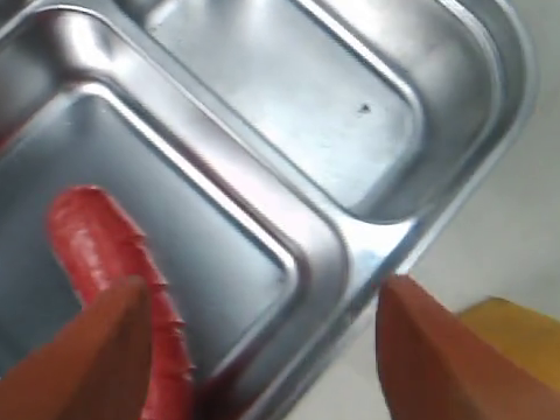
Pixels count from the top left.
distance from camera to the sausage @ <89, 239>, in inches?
Approx. 7.8 inches

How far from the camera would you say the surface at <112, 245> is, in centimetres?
Approx. 20.0 centimetres

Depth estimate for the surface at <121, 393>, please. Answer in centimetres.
Approx. 10.0 centimetres

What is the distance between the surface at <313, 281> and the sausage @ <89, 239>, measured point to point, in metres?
Approx. 0.082 metres

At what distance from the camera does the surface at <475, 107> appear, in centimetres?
Approx. 21.0 centimetres

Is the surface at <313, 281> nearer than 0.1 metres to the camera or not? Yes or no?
No

